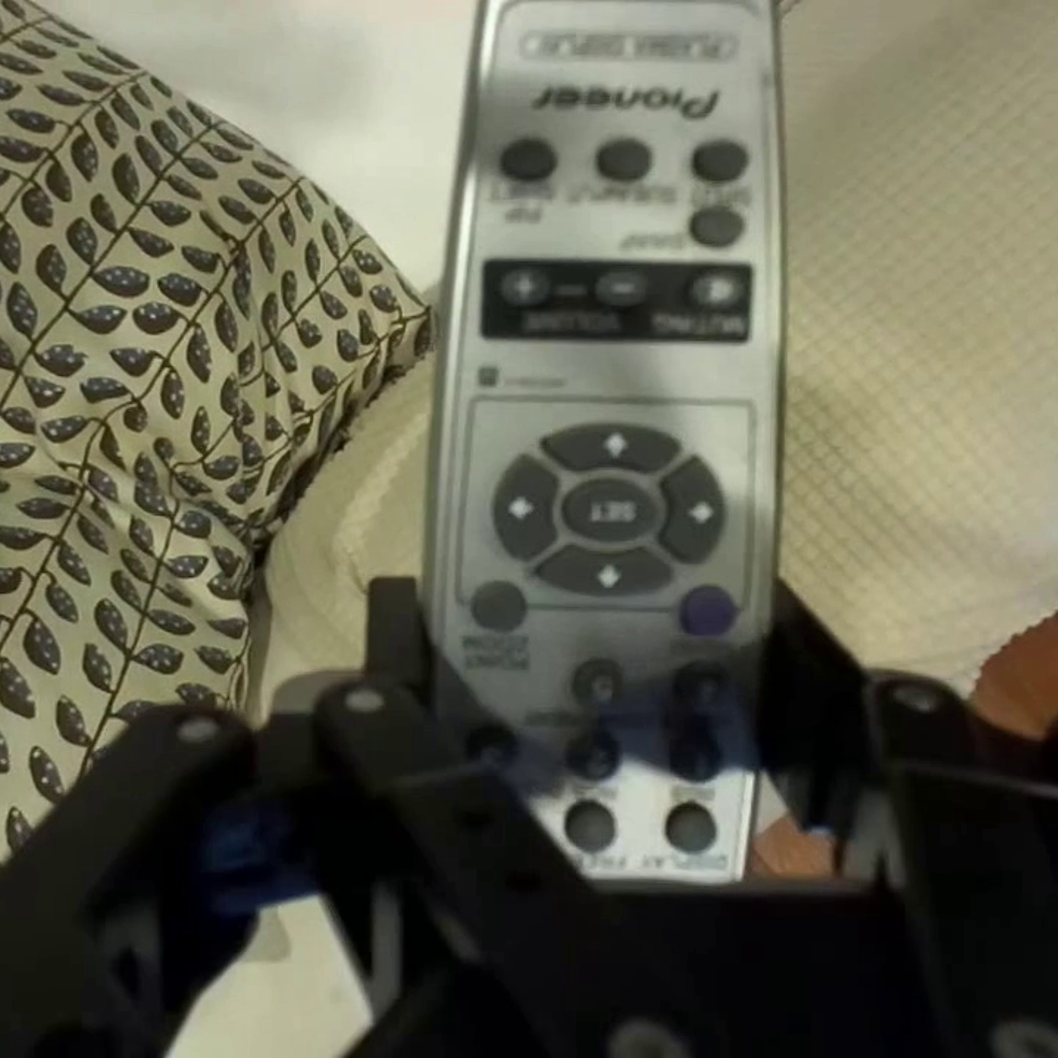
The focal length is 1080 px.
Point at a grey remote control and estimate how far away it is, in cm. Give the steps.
Position in the image: (609, 372)
Edges: (433, 433), (778, 443)
Apparent size = √((778 − 433)² + (443 − 433)²) = 345 px
Physical size ≈ 4.6 cm
Depth = focal length × physical size / apparent size = 1080 × 4.6 / 345 = 14.4 cm
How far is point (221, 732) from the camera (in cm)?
11.6
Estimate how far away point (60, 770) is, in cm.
36.4
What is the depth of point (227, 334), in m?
0.453
